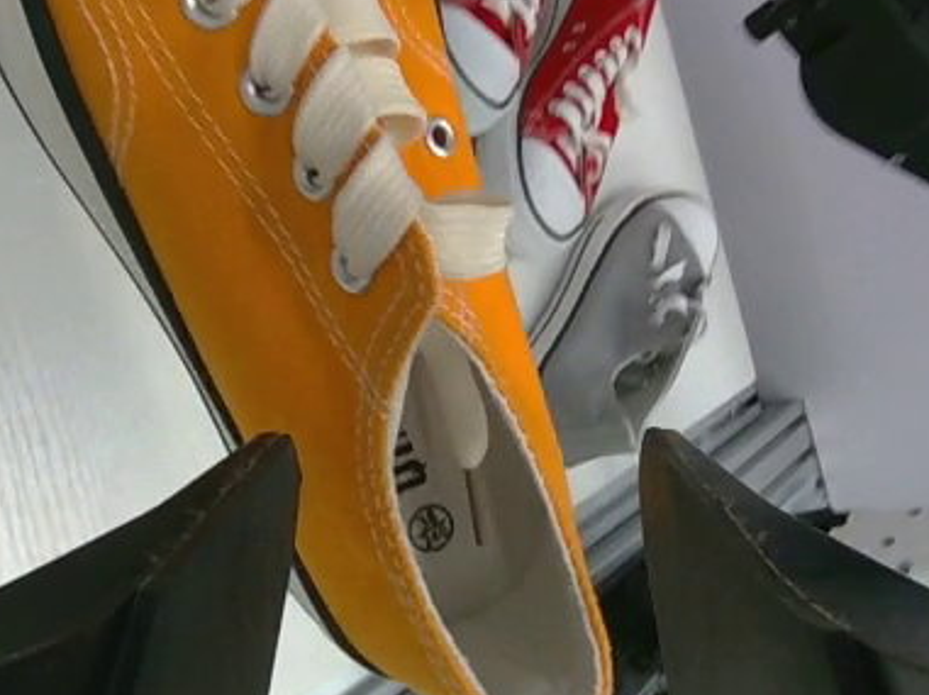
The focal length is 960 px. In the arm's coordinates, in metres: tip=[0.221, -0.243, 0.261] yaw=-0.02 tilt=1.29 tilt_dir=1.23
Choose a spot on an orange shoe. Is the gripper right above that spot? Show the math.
Orange shoe: at (237, 93)
Going straight down, the gripper lands at: (350, 471)
Offset right in the picture ≈ -0.030 m
Offset up in the picture ≈ 0.060 m
Picture right, in the arm's axes = (cos(yaw), sin(yaw)) = (cos(-0.02), sin(-0.02)) = (1.000, -0.020)
Picture up, in the arm's axes = (-sin(yaw), cos(yaw)) = (0.020, 1.000)
Move = offset right × picture right + offset up × picture up = -0.030 × (1.000, -0.020) + 0.060 × (0.020, 1.000) = (-0.029, 0.061) m
New position = tip + move = (0.221, -0.243) + (-0.029, 0.061) = (0.192, -0.182) m
Length of the move = √((-0.029)² + 0.061²) = 0.068 m
Lined up (within 0.02 m)? 0.068 ≥ 0.02, so no
